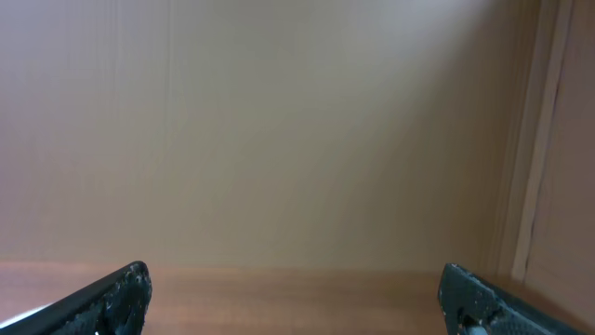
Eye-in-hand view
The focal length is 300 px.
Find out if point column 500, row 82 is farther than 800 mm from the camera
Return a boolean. false
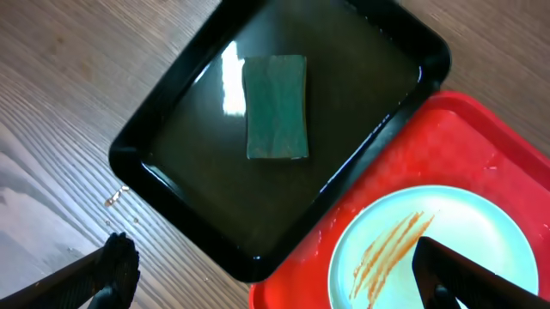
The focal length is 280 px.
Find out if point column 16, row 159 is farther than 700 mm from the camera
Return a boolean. false
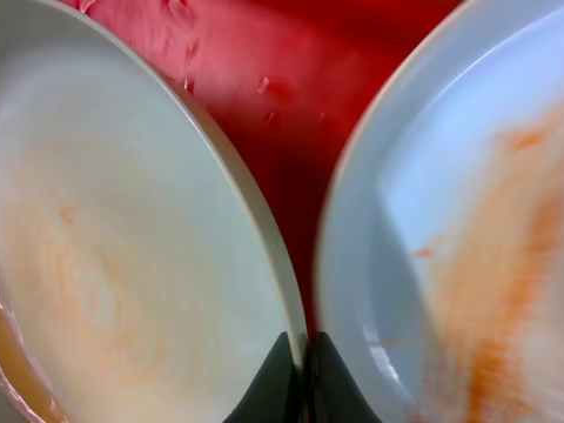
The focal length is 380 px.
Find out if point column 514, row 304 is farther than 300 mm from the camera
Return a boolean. false
